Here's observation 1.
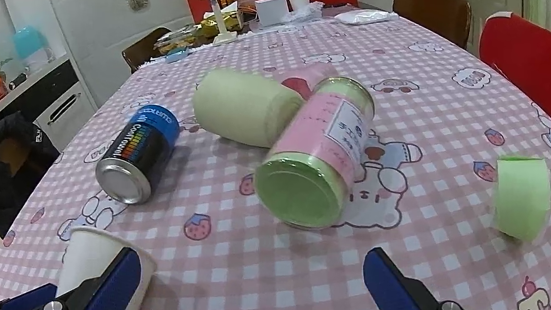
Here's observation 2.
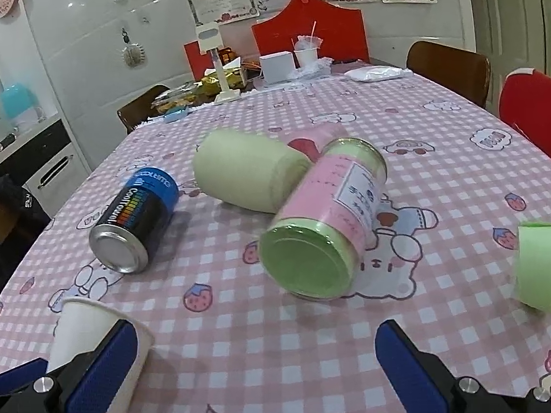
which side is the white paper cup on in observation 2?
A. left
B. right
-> A. left
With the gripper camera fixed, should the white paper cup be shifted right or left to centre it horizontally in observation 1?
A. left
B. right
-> B. right
